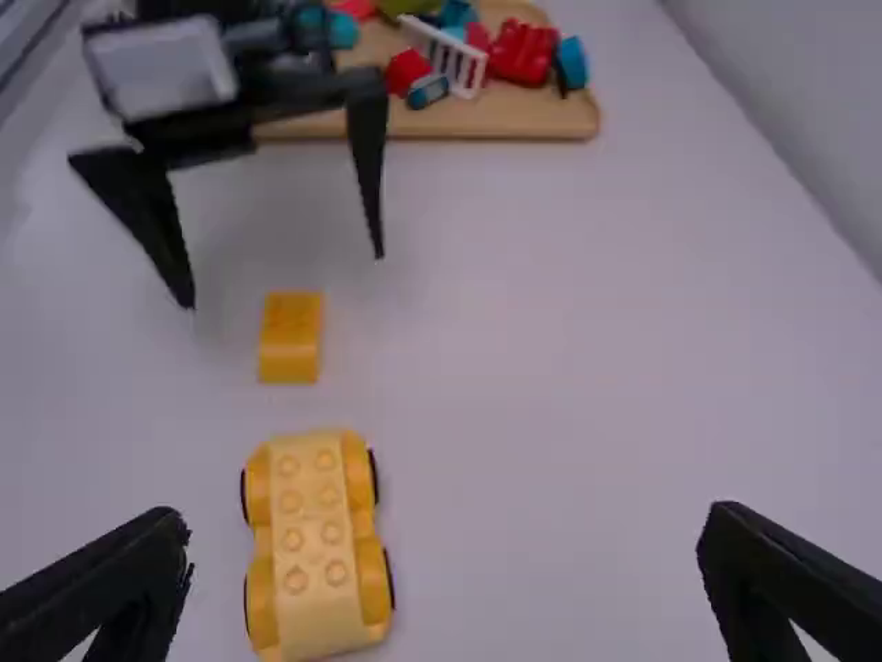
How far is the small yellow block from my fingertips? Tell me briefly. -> Approximately 21.8 centimetres.
